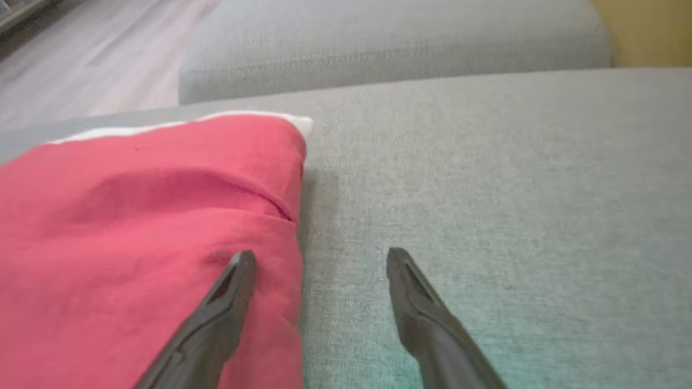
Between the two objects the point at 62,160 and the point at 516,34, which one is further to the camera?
the point at 516,34

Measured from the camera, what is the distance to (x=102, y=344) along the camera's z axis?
0.083 meters

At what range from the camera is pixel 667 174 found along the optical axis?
0.168 m

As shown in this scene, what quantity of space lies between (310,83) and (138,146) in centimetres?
30.2

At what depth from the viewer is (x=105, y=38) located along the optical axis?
1.635 meters

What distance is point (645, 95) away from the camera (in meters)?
0.226

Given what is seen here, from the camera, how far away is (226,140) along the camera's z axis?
0.441ft

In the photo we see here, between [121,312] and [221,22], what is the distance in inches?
19.33

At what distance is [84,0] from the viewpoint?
2.302 metres

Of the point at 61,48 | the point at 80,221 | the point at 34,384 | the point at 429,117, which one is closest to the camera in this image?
the point at 34,384

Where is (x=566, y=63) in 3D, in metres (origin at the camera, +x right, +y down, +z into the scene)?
(0.242, -0.143, 0.392)

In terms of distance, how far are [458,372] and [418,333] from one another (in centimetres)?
1.4

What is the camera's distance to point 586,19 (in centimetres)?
40.1

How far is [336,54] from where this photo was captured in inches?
15.85

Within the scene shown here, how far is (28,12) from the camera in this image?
2169 millimetres

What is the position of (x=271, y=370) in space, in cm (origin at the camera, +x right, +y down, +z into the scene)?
(-2.2, 5.2, 8.9)

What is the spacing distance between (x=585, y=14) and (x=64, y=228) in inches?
20.57

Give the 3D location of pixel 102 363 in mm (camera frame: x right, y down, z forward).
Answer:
(-69, 48, 80)

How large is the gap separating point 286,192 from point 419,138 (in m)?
0.107

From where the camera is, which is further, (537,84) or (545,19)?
(545,19)

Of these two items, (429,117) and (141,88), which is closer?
(429,117)

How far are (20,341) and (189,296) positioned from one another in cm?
5.5

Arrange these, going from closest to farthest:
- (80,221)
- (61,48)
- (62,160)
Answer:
(80,221), (62,160), (61,48)
